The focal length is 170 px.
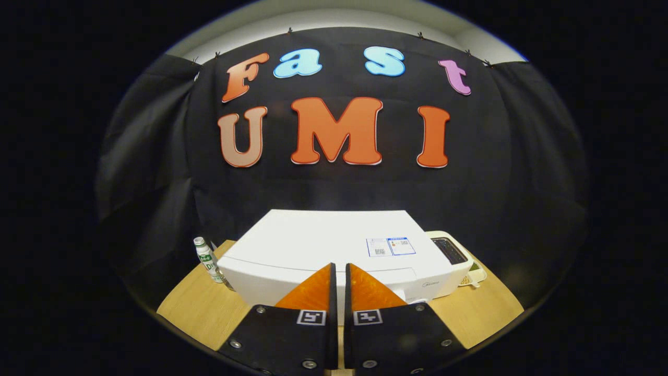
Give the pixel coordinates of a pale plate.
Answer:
[474, 277]

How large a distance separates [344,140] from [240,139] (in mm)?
471

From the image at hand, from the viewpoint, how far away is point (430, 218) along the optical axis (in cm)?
68.6

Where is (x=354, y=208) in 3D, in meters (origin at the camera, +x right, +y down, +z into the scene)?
(0.064, 0.062, 0.697)

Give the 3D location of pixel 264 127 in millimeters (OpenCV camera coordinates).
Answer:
(-311, -323, 612)

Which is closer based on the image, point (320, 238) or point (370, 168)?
point (320, 238)

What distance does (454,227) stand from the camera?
0.69 meters

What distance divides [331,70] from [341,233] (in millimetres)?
691

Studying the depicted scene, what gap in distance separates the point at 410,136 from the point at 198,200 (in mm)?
1147

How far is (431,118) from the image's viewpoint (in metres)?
0.55

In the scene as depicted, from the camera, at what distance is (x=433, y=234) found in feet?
1.48

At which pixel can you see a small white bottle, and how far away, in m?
(207,258), 0.364 m

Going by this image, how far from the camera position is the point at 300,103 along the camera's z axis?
0.57 m

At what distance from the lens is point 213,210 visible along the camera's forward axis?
79.1 cm

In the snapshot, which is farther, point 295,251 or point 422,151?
point 422,151

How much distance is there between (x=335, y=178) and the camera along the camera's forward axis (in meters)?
0.67

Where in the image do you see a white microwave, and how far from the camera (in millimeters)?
(323, 245), 290 millimeters

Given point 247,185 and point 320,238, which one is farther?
point 247,185

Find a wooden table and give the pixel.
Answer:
(201,308)

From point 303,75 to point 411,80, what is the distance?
1.457 ft

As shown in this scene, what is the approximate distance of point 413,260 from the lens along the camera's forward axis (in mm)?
235

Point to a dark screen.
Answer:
[450,250]
